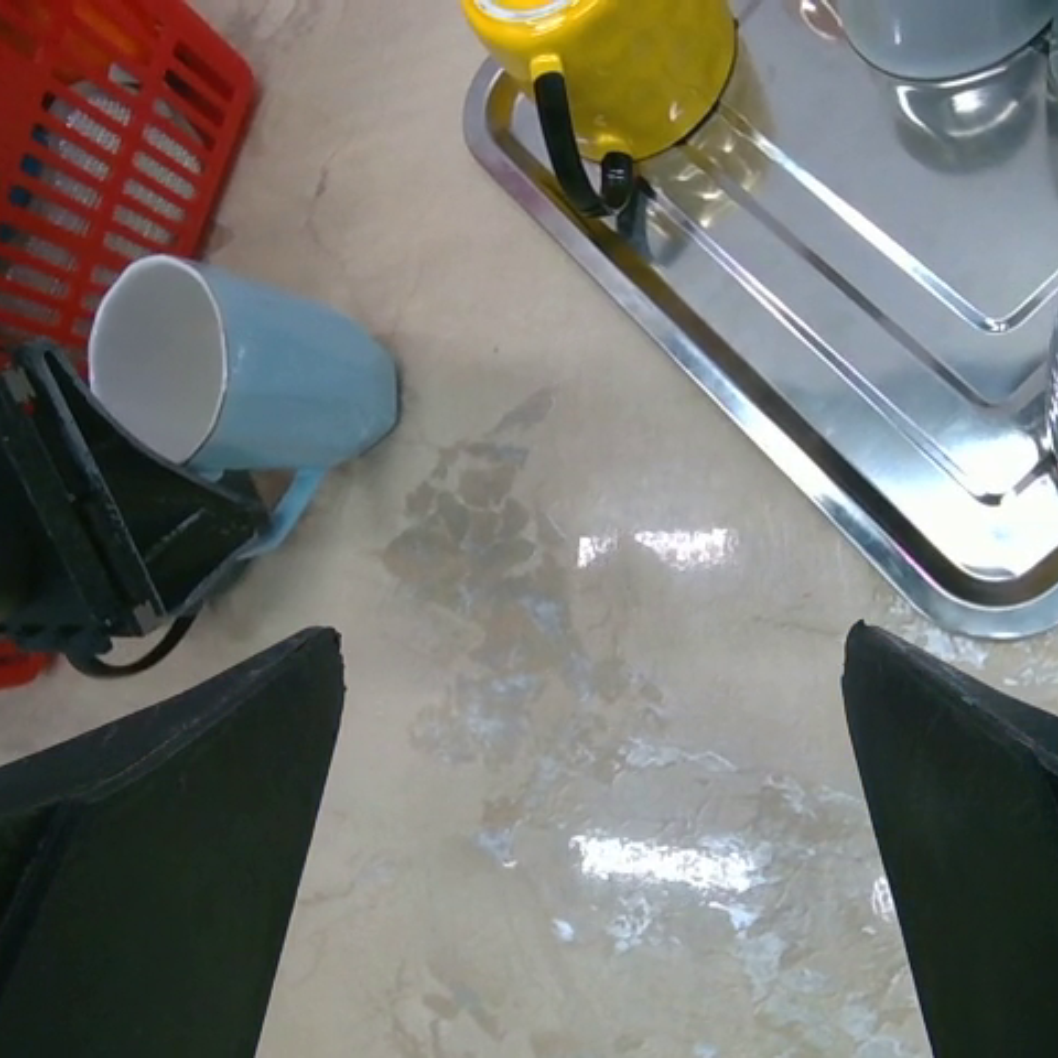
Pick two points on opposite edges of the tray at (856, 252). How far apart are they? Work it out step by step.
Real span ≈ 16.2 cm
Opposite edges: (719, 404), (1044, 86)
Span in the image = √((1044 − 719)² + (404 − 86)²) = 455 px
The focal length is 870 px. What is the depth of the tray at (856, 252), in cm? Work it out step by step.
Distance from the camera = focal length × real span ÷ span in the image = 870 × 16.2 ÷ 455 = 31.0 cm
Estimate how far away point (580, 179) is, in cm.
33.6
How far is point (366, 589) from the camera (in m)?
0.418
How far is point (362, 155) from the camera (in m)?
0.447
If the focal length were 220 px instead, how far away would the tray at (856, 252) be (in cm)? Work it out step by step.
Distance from the camera = focal length × real span ÷ span in the image = 220 × 16.2 ÷ 455 = 7.8 cm
